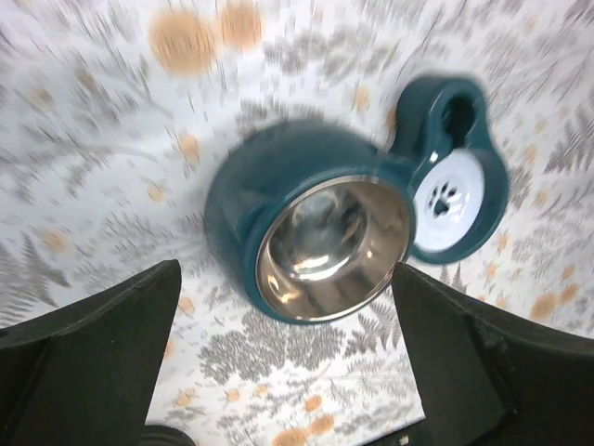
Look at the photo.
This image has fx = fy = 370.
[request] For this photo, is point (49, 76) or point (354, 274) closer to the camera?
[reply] Point (49, 76)
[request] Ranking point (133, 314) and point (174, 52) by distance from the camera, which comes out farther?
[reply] Point (174, 52)
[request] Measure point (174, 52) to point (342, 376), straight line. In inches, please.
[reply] 13.6 in
